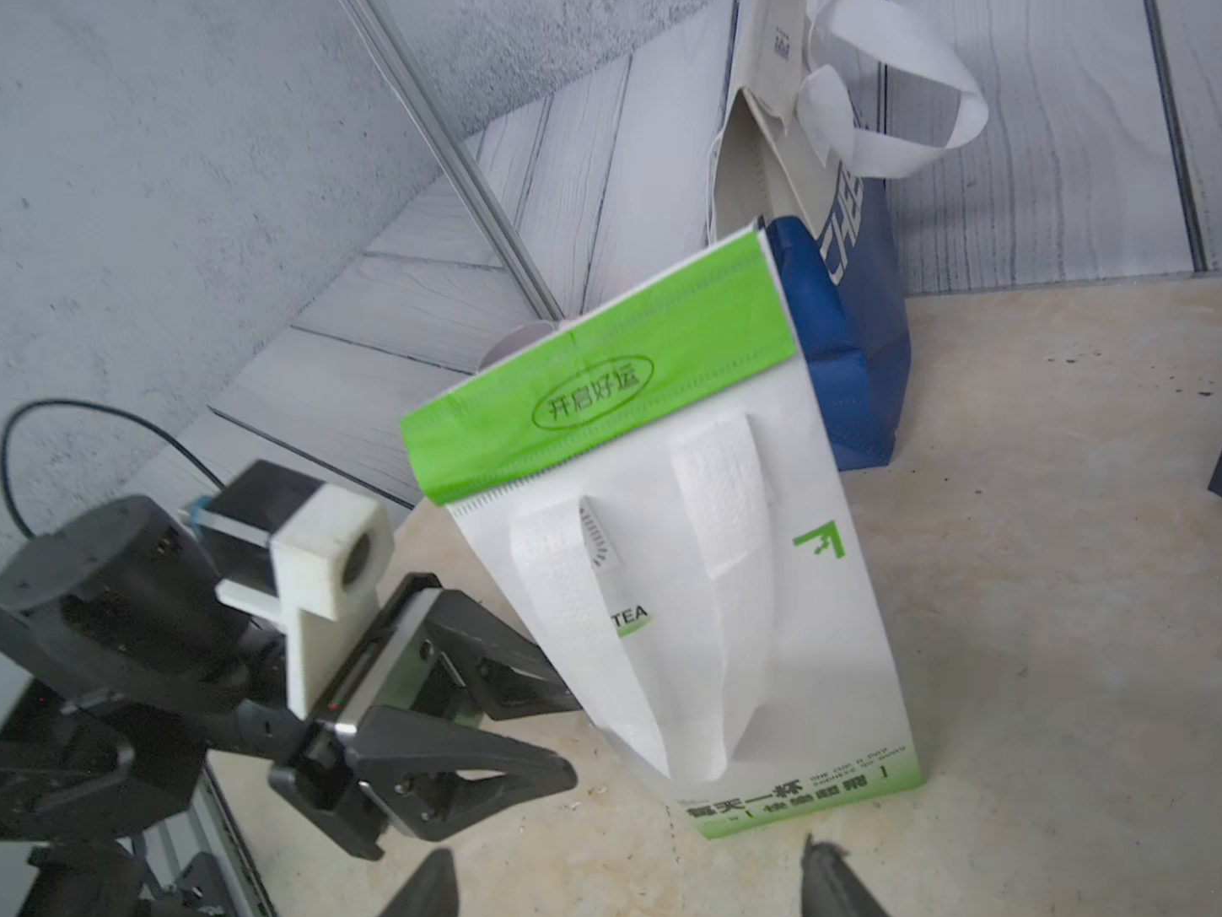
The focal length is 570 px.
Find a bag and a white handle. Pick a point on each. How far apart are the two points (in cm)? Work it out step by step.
Bag: at (629, 471), depth ≈ 16.3 cm
White handle: at (888, 29), depth ≈ 32.9 cm
Difference in the image plane ≈ 29.7 cm
Depth difference = 32.9 − 16.3 = 16.6 cm
Straight-line distance = √(difference in the image plane² + depth difference²) = √(29.7² + 16.6²) = 34.0 cm
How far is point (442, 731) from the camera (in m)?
0.203
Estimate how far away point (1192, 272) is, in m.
0.417
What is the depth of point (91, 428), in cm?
54.4
